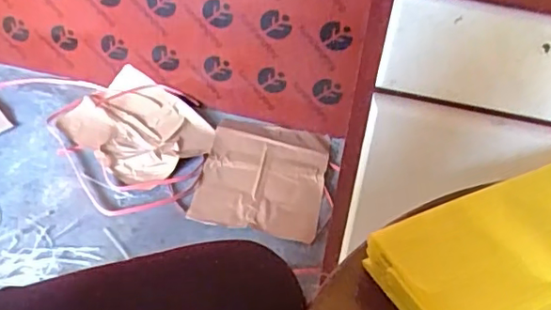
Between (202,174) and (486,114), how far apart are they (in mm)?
740

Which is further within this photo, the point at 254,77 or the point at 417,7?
the point at 254,77

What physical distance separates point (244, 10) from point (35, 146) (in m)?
0.57

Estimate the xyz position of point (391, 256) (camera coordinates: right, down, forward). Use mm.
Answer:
(93, 82, 465)

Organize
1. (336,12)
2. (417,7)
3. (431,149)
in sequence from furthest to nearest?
(336,12), (431,149), (417,7)

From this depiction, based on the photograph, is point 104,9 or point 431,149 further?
point 104,9

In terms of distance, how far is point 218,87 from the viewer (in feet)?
4.78

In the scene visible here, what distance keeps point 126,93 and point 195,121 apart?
0.19m

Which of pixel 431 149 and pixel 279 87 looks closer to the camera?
pixel 431 149

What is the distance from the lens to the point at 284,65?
4.509 feet

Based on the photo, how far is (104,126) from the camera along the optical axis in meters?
1.37

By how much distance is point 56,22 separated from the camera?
4.732 ft

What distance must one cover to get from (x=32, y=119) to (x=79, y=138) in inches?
6.43

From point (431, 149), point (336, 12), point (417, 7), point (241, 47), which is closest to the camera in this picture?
point (417, 7)

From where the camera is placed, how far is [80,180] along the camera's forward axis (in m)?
1.25

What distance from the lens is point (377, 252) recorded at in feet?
1.57

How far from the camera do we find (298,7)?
1246mm

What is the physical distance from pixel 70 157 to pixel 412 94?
868 millimetres

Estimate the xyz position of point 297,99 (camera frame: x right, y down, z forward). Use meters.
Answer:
(0.054, -0.136, 1.403)

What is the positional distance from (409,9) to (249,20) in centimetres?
71.5

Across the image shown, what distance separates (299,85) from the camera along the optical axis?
1.39m

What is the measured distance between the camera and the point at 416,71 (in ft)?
2.25

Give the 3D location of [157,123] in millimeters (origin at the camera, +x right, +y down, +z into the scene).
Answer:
(-292, -78, 1433)
